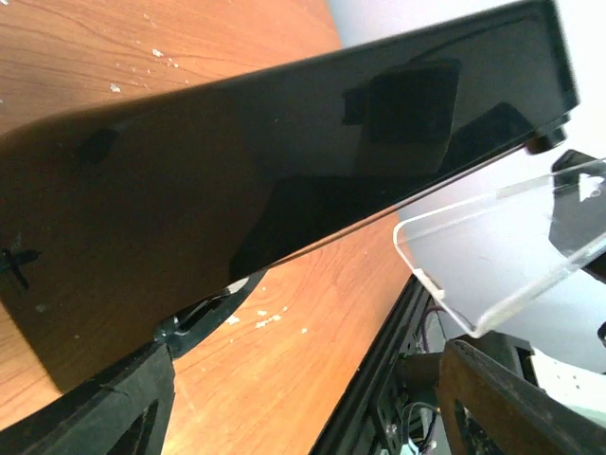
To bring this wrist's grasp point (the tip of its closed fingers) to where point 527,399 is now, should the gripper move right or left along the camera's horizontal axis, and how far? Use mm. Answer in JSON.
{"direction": "right", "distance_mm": 37}

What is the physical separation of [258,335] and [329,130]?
0.671 ft

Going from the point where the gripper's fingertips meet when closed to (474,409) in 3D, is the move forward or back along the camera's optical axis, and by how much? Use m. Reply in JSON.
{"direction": "back", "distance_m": 0.020}

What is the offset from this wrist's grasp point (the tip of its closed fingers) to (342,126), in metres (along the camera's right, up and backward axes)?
(0.011, 0.063, -0.009)

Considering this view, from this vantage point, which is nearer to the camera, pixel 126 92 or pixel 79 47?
pixel 79 47

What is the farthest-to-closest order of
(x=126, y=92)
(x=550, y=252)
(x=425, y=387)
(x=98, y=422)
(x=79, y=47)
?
(x=425, y=387) > (x=126, y=92) > (x=79, y=47) > (x=550, y=252) > (x=98, y=422)

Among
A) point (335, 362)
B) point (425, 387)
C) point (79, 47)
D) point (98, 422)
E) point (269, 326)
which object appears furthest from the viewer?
point (425, 387)

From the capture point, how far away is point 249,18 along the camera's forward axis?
1.291 ft

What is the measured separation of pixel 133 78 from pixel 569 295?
2.591 ft

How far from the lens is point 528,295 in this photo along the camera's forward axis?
0.543ft

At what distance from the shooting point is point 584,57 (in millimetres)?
565

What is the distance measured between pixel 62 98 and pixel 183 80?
102 millimetres

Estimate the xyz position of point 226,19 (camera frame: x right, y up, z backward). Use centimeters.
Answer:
(-7.0, 20.1, -35.4)

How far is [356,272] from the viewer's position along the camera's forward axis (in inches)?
18.18

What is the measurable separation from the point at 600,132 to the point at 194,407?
2.260ft

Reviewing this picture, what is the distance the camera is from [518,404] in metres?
0.06

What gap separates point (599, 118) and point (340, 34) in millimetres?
462

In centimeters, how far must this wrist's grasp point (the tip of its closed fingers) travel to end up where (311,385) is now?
24.1

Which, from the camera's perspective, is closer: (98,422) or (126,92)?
(98,422)

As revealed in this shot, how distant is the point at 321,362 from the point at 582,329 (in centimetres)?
62.4

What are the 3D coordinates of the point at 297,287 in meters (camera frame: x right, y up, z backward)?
(-0.002, -0.054, -0.338)

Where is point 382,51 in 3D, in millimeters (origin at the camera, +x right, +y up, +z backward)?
(22, 48, -99)

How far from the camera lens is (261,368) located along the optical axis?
26.8 centimetres

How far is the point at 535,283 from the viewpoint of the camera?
16.7cm

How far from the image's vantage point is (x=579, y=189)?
0.21 meters

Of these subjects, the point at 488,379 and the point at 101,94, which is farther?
the point at 101,94

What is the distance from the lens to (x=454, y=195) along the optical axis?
0.68m
